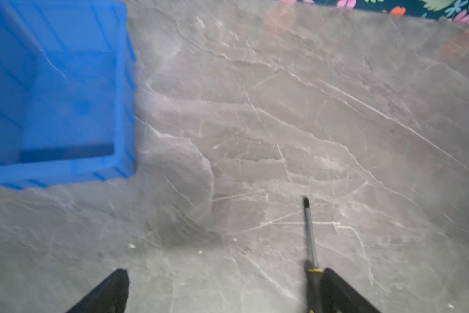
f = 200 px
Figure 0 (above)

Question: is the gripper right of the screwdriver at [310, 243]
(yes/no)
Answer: no

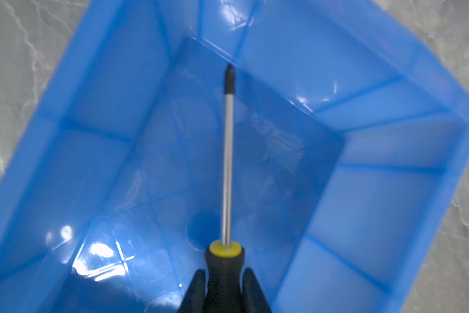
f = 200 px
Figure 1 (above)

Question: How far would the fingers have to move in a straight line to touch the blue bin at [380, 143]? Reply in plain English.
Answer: The separation between the fingertips and the blue bin at [380, 143] measures 10.0 cm.

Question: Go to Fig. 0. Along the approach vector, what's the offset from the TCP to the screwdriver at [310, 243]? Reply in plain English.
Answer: The fingertips would draw even with the screwdriver at [310, 243] after a forward move of 9.8 cm.

